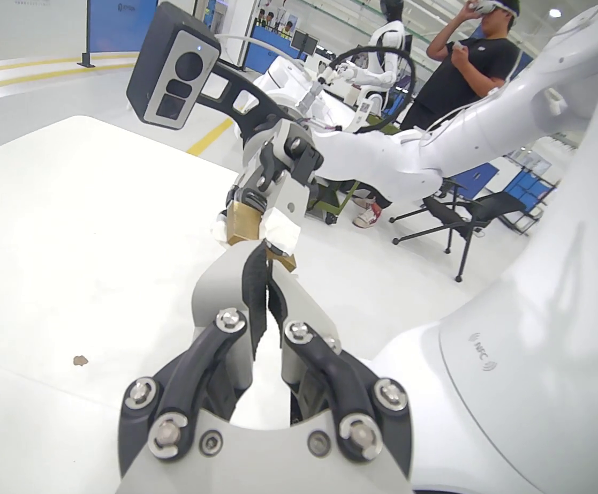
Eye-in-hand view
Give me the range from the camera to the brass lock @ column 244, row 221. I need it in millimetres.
142 mm.
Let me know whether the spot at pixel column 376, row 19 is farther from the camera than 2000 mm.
Yes.
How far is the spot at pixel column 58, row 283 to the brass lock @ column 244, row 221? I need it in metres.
0.304 m.
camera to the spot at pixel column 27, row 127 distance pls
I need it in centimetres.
143.7 cm.
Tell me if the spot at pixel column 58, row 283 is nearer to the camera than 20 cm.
No.
